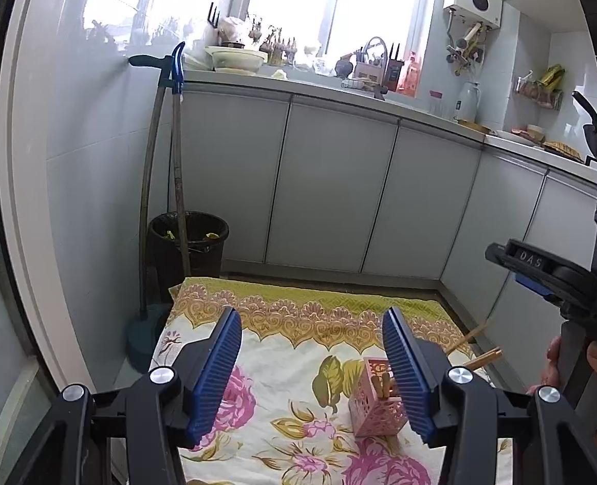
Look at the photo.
<question>Tell me the distance from the viewpoint to point (425, 409). Give it in centimeters. Round it.</question>
<answer>8 cm.</answer>
<question>Which of point (563, 375) and point (440, 43) is at the front, depth-wise?</question>
<answer>Point (563, 375).</answer>
<question>What depth would a depth sensor at the camera report for point (267, 144) (centimeters)? Round it.</question>
<answer>106 cm.</answer>
<question>What's the depth to point (354, 474) (centimeters)? Round it.</question>
<answer>33 cm.</answer>
<question>depth of point (399, 48) relative to point (192, 303), how much more
Give it in centimeters. Round it.</question>
<answer>90 cm.</answer>
<question>What is the true 3D distance from point (399, 48) to point (425, 409) (centimeters)? Round it.</question>
<answer>188 cm.</answer>
